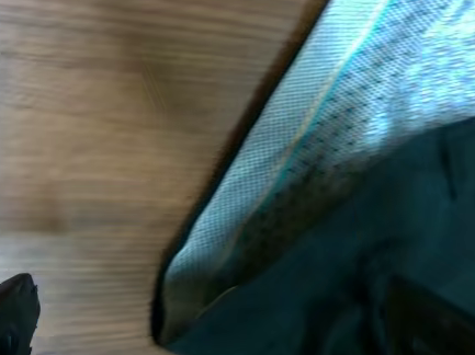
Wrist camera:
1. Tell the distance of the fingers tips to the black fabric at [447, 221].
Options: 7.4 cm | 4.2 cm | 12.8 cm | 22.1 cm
12.8 cm
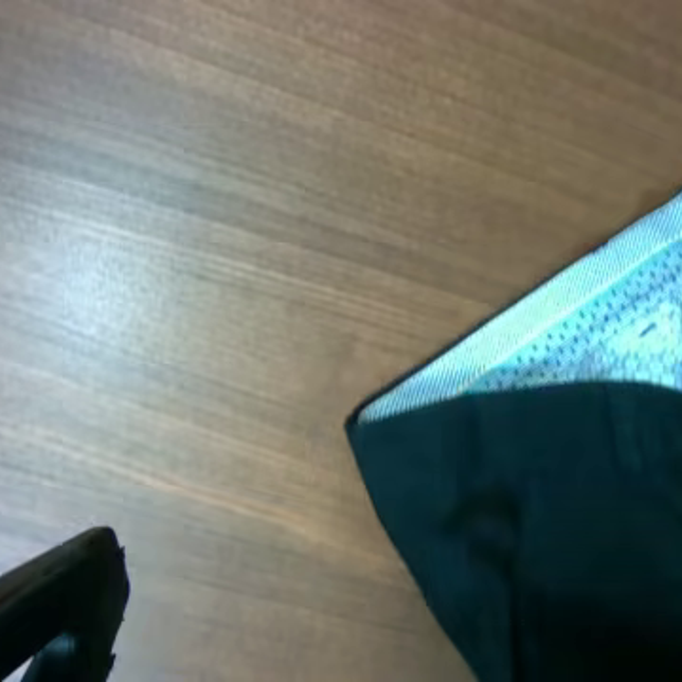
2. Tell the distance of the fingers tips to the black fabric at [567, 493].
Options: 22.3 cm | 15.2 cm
22.3 cm
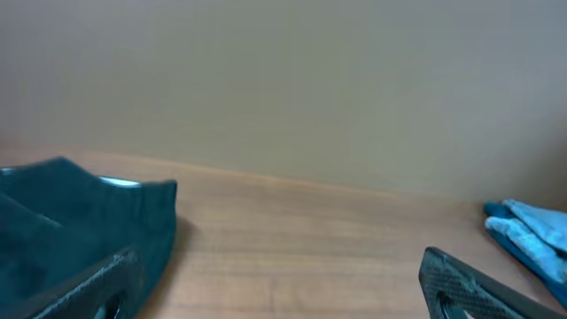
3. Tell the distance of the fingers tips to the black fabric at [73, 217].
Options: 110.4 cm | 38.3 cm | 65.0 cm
38.3 cm
